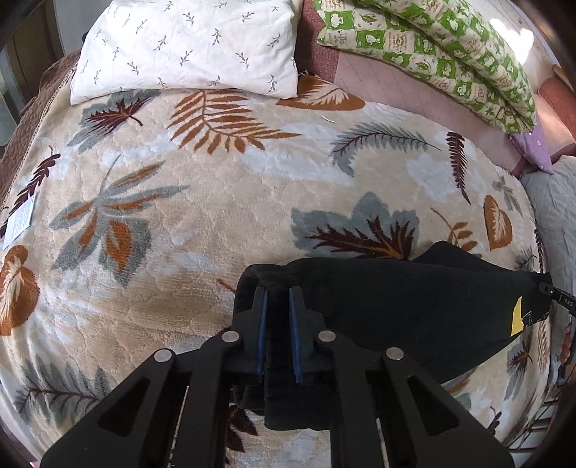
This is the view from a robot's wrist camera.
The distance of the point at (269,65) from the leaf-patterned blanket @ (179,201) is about 217 mm.
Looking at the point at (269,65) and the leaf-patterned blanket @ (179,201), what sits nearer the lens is the leaf-patterned blanket @ (179,201).
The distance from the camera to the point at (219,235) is 178 mm.
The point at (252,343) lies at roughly 77 mm from the camera.
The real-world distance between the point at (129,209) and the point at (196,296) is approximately 108 mm.
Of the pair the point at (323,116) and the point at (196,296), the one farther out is the point at (323,116).
